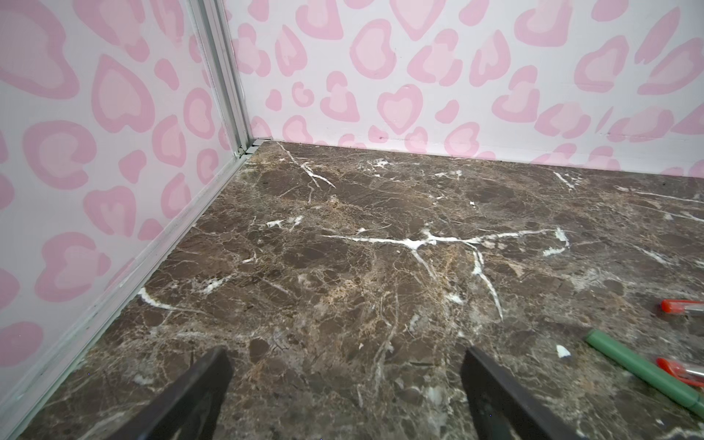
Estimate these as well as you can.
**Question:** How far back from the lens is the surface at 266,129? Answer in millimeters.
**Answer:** Depth: 483 millimeters.

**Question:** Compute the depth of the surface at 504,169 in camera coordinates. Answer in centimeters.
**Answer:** The surface at 504,169 sits about 38.1 centimeters away.

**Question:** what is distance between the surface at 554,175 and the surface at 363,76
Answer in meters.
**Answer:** 0.326 meters

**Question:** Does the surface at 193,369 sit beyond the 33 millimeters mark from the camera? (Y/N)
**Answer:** Y

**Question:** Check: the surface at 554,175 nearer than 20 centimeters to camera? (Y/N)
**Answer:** N

